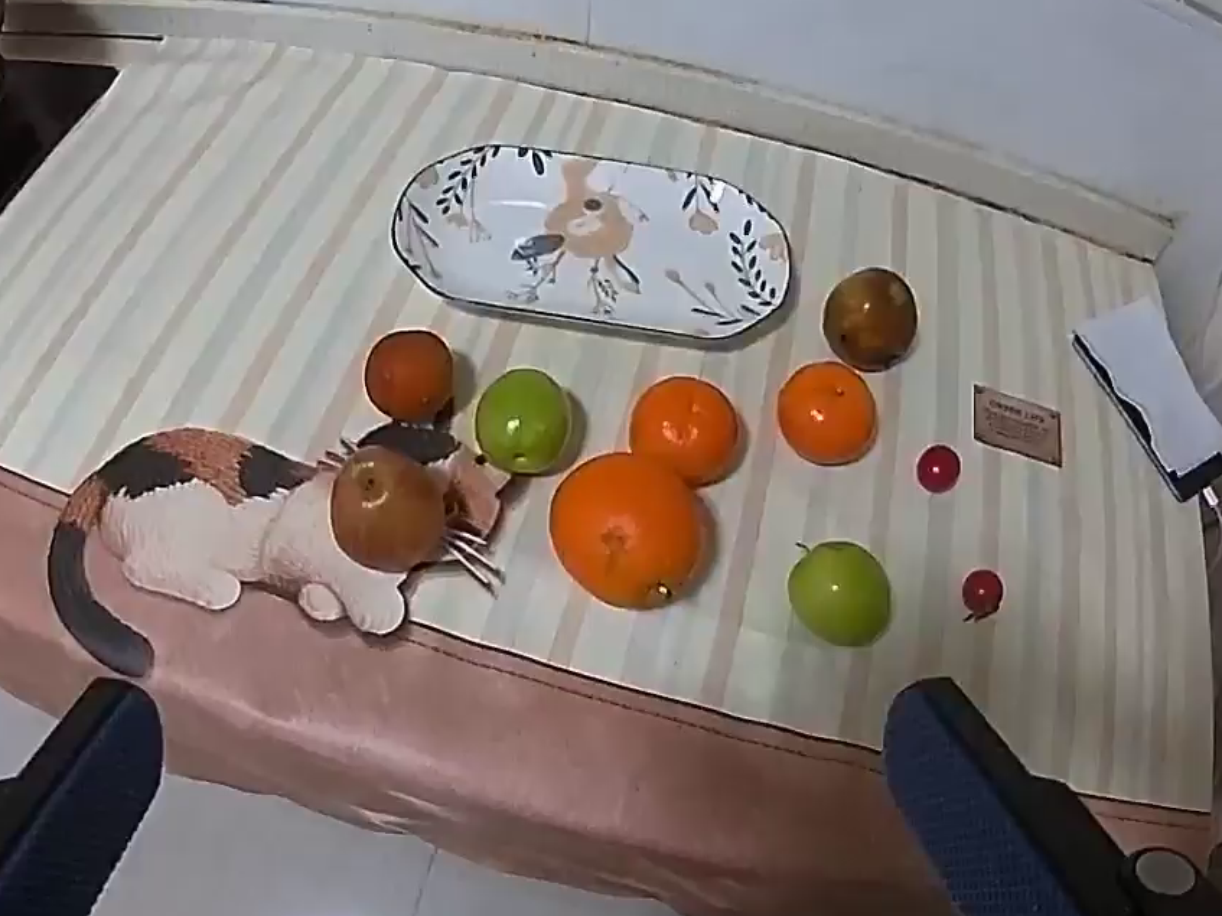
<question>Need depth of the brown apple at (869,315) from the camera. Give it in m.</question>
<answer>Roughly 0.531 m from the viewpoint.</answer>
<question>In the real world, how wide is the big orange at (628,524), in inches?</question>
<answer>Looks like 3.3 in.</answer>
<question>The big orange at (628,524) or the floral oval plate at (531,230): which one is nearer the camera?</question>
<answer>Closer: the big orange</answer>
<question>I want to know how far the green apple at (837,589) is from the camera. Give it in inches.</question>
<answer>Roughly 17.8 in.</answer>
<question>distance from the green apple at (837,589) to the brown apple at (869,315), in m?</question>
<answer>The distance is about 0.185 m.</answer>
